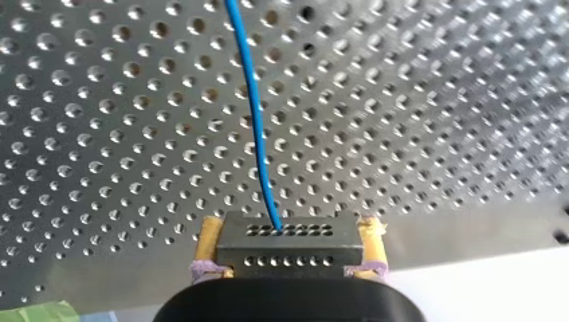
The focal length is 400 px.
Question: Find the distance between the point at <154, 239> and the camera. No need to be exact.
Answer: 0.30 m

Question: How far off is the point at <459, 102> from whoever took this picture? No need to be exact.
Answer: 0.26 m

Question: Give the 3D distance separating the point at <154, 239> and the point at <533, 238>. No need to be exact.
Answer: 0.31 m

Question: Please tell me the depth of the point at <247, 129> as seen from the camera. No need to be exact.
Answer: 0.26 m

Question: please estimate depth for the point at <533, 238>
No need to be exact.
Answer: 0.34 m

Question: Which one is deeper in the image, the point at <423, 20> or the point at <43, 273>?
Answer: the point at <43, 273>

Question: Give me the range from the camera to the point at <152, 101>. No need to be exact.
Answer: 0.24 m

